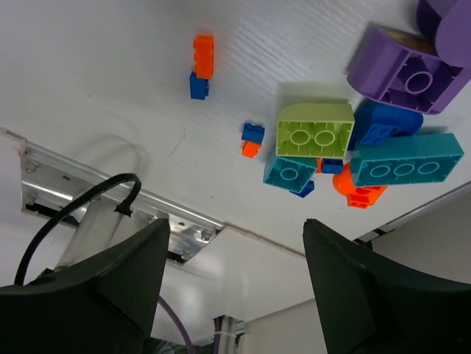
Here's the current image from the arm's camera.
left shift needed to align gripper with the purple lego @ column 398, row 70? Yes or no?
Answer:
no
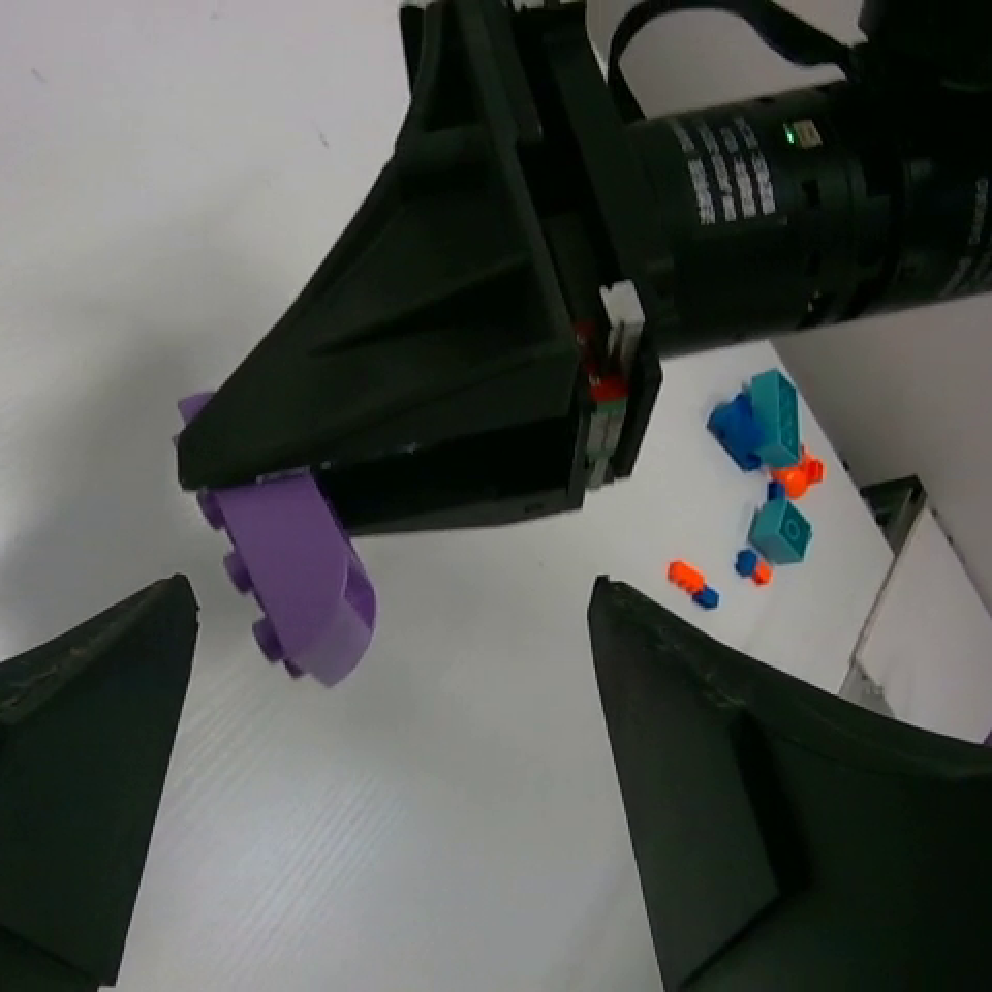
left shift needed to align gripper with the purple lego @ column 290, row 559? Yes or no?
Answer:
yes
